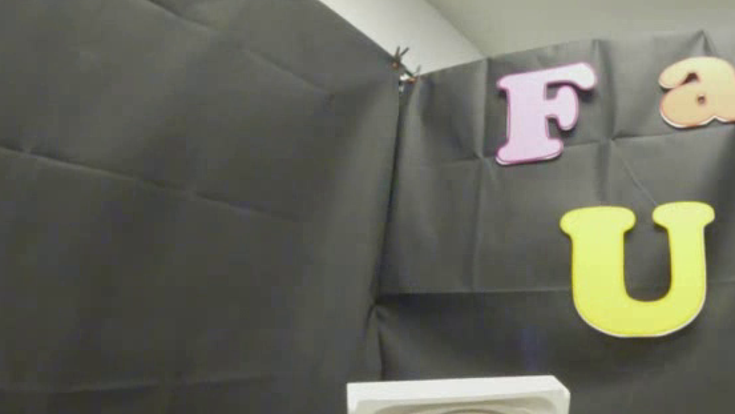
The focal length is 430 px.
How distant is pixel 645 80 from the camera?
0.911 m

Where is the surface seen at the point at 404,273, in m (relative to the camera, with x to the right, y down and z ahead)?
(0.101, 0.209, 1.169)

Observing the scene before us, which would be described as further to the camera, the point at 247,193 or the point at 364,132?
the point at 364,132

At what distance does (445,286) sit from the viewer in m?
1.059

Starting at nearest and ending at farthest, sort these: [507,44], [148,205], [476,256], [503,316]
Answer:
[148,205], [503,316], [476,256], [507,44]

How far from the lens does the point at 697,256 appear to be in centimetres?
66.0

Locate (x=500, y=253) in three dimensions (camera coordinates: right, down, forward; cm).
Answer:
(32.5, 12.9, 99.7)

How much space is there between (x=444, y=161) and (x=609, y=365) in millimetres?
798

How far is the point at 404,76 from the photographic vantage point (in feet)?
5.126

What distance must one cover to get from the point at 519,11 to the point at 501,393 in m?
3.043

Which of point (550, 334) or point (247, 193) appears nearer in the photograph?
point (550, 334)

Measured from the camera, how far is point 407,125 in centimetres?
143.2

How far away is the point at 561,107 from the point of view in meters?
1.055

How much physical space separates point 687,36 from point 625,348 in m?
0.997

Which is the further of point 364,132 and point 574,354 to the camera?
point 364,132

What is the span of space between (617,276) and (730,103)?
0.579 metres

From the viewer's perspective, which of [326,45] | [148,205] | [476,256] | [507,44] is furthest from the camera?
[507,44]

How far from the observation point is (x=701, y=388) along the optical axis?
1.850 ft

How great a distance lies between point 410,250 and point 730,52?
1.111 metres

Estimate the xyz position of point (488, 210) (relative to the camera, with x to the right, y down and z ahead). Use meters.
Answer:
(0.314, 0.010, 1.075)

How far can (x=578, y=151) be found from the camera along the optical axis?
970mm

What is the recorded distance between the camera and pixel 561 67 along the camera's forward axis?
3.660 feet

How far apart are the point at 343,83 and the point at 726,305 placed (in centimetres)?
122.6
